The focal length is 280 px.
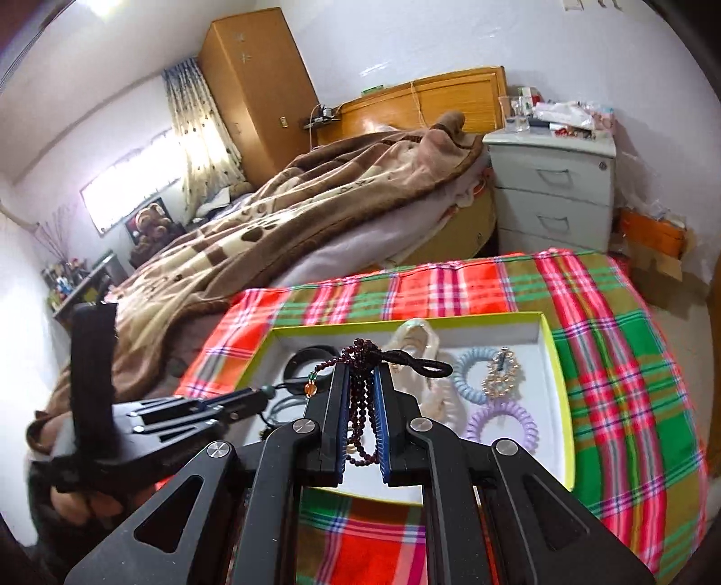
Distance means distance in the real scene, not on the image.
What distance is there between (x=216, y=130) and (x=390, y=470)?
277.2 centimetres

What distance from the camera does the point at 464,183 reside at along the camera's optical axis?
0.716 metres

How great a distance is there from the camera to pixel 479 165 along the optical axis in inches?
28.55

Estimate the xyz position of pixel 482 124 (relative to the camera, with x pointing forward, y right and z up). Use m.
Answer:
(0.912, 0.527, 0.755)

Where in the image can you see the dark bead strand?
(360,396)

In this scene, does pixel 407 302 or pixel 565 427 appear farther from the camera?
pixel 407 302

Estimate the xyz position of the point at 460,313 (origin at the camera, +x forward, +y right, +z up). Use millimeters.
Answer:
(271, 104, -12)

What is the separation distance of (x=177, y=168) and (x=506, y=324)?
2.747m

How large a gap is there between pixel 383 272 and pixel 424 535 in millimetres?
315

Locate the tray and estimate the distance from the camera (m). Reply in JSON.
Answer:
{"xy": [553, 362], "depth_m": 0.168}

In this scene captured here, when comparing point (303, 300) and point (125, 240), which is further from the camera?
point (125, 240)

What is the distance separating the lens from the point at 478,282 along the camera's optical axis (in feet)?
0.959

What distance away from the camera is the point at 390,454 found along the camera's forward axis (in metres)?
0.069

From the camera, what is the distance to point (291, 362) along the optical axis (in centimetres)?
27.9

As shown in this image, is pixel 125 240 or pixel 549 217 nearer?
pixel 549 217

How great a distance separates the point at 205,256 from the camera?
2.719 feet

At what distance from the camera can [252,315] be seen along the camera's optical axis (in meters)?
0.391

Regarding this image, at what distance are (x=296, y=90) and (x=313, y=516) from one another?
2317 millimetres

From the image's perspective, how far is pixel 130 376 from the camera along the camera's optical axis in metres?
0.487
